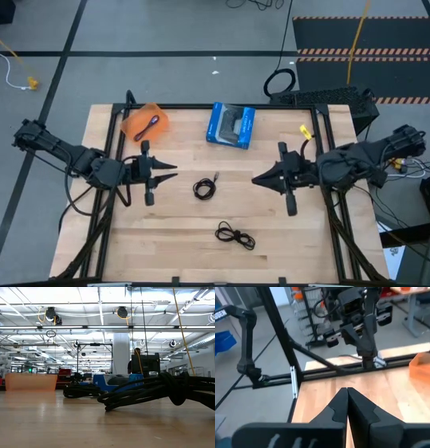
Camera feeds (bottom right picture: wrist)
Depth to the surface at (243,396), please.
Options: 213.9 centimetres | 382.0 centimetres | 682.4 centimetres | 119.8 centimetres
213.9 centimetres
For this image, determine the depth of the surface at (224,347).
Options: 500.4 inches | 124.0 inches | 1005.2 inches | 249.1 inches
124.0 inches
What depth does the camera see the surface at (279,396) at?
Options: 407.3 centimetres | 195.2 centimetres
195.2 centimetres
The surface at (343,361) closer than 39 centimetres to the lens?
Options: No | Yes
No
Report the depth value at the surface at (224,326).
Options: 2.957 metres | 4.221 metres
4.221 metres
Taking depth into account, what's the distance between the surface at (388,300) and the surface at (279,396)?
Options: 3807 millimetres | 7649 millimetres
3807 millimetres
